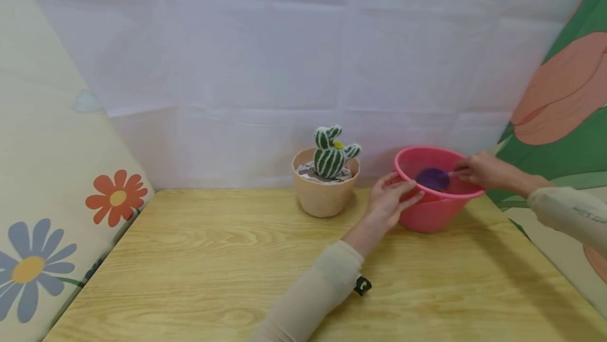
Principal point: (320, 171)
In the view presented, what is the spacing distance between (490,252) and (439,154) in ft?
0.936

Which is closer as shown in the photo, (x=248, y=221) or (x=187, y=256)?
(x=187, y=256)

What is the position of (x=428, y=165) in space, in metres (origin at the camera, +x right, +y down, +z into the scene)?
(0.298, -0.018, 0.639)

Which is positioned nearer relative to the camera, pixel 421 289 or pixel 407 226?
pixel 421 289

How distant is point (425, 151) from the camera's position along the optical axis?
1.995 feet

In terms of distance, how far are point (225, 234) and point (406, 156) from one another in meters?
0.515

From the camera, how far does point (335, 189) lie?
53.1cm

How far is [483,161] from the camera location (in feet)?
1.532

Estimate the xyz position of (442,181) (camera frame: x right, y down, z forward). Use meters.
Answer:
(0.335, 0.031, 0.641)

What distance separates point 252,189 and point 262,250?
240mm

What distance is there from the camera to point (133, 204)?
598 millimetres

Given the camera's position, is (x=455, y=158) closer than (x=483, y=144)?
Yes

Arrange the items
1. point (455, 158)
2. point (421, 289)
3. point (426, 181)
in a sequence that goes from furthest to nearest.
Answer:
1. point (426, 181)
2. point (455, 158)
3. point (421, 289)

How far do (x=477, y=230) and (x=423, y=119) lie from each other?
1.160 ft

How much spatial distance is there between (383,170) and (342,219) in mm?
205

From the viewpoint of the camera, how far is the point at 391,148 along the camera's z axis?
65.7cm

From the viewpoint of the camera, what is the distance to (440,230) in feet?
2.009

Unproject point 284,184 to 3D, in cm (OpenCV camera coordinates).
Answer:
(-11.5, 4.5, 72.1)

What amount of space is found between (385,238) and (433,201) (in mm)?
170

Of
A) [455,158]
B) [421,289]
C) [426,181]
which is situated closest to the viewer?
[421,289]

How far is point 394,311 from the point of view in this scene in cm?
44.7

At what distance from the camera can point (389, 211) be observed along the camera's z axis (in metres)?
0.446

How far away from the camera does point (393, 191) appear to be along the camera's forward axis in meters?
0.472
